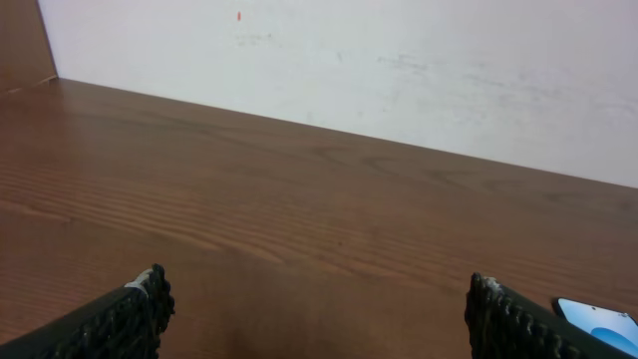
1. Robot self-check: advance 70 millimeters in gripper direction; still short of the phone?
yep
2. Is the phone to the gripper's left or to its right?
right
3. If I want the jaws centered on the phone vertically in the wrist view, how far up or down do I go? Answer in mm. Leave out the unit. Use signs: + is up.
-188
